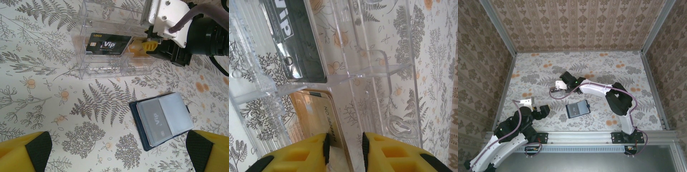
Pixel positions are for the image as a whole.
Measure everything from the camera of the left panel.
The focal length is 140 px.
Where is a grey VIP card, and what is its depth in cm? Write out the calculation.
Location: (154, 118)
Opposite edges: (146, 100), (162, 142)
Size in pixels = √((162 − 146)² + (142 − 100)²) = 45 px
True size ≈ 9.4 cm
Depth = focal length × true size ÷ size in pixels = 140 × 9.4 ÷ 45 = 29.2 cm
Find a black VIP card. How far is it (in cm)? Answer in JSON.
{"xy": [108, 45], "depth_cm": 27.8}
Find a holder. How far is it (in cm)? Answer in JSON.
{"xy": [141, 123], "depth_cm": 29.7}
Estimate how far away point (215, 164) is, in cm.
6.8
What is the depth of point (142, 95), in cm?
33.7
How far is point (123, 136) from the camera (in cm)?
27.4
